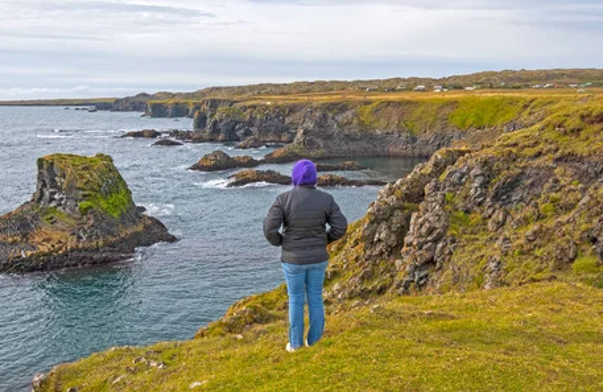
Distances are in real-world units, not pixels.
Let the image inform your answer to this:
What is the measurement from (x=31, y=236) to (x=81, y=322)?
24.0 meters

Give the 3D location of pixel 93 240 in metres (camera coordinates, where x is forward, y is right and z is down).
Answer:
(64.02, -25.23, 5.43)

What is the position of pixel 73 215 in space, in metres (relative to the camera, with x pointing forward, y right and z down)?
(66.54, -28.73, 2.48)

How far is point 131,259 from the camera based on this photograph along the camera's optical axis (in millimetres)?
62271

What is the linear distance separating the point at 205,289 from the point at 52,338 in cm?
1507

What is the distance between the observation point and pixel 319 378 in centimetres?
1366

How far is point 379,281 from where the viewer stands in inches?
1371

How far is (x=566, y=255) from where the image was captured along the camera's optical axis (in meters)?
28.7

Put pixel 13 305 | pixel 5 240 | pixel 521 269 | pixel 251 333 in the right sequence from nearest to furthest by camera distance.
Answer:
pixel 251 333 → pixel 521 269 → pixel 13 305 → pixel 5 240

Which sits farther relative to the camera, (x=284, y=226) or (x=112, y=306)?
(x=112, y=306)

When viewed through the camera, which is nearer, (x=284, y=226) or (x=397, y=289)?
(x=284, y=226)

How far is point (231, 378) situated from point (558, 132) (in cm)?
3548

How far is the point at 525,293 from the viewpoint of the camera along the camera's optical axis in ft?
78.3

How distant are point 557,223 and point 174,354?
22.6 m

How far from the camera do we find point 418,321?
1872 centimetres

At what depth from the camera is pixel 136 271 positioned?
5853 cm

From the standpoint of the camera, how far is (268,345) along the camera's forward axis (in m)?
17.4

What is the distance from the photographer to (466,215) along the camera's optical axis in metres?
36.6

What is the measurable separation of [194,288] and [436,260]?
27346 mm

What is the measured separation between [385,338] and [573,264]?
16224 mm

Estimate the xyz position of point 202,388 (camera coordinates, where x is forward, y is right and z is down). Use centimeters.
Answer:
(1473, -275, 535)

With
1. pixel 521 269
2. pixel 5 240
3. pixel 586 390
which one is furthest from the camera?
pixel 5 240

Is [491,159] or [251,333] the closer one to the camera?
[251,333]
